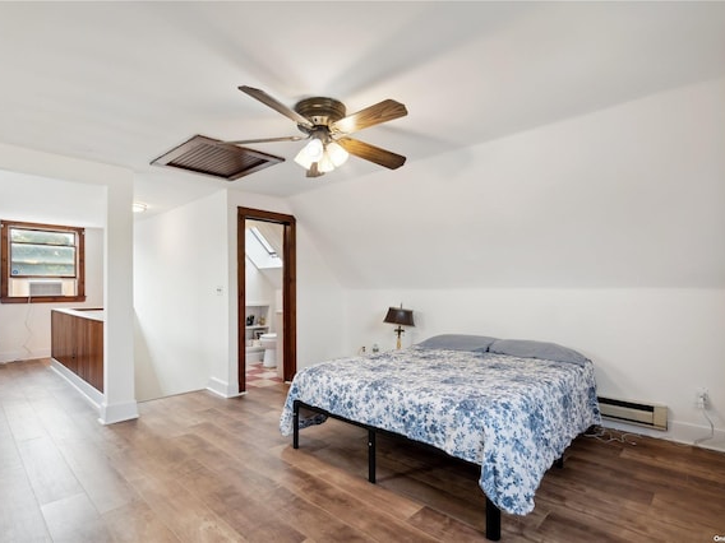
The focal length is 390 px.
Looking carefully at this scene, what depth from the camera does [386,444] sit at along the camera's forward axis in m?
3.21

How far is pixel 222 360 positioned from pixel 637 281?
424 cm

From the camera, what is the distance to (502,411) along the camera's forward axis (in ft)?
7.04

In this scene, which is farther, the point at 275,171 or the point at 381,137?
the point at 275,171

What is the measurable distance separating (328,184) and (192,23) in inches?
107

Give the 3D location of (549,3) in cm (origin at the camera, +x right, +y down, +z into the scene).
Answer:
(78, -112, 166)

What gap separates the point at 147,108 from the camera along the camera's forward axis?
2540 mm

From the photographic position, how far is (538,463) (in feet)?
7.12

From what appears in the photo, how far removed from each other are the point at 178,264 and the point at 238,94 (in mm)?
3736

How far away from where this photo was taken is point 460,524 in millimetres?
2118

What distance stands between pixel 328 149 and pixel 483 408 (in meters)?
1.76

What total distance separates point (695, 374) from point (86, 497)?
4.47 m

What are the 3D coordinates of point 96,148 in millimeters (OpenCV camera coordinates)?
(-2237, -1034, 3230)

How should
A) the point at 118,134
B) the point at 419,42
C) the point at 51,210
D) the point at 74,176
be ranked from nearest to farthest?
the point at 419,42 < the point at 118,134 < the point at 74,176 < the point at 51,210

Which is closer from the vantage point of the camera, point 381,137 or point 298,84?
point 298,84

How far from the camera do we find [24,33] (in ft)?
5.84

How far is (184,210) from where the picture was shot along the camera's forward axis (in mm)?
5295

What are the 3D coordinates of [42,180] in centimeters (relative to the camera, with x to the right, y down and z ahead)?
(-340, -97, 407)

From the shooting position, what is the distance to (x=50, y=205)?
5.29 m

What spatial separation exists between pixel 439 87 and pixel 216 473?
2869 millimetres

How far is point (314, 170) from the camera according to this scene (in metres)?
2.75

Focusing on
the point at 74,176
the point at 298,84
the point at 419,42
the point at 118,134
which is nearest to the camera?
the point at 419,42

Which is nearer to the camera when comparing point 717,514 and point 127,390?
point 717,514
